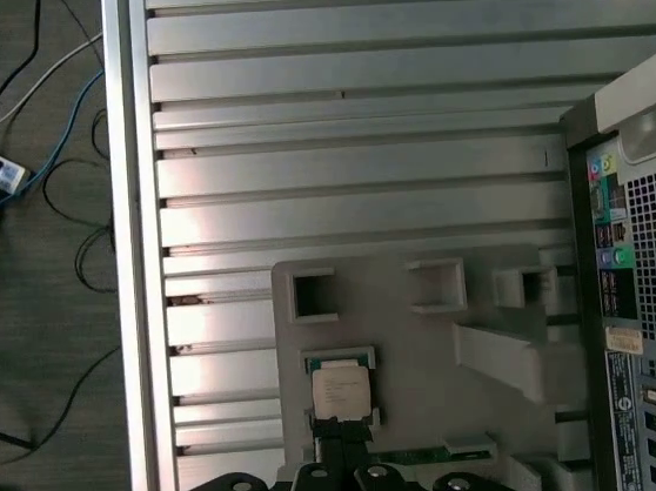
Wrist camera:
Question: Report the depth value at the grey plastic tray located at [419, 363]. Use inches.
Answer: About 14.4 inches from the camera.

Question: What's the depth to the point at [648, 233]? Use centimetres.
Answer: I'd say 31.8 centimetres.

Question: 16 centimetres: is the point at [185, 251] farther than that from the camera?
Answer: yes

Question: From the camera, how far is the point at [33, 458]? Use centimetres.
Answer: Maybe 111.3 centimetres.

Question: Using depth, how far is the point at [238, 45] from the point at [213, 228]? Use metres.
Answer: approx 0.153 metres

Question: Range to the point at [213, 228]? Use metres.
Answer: 0.371 metres or so.

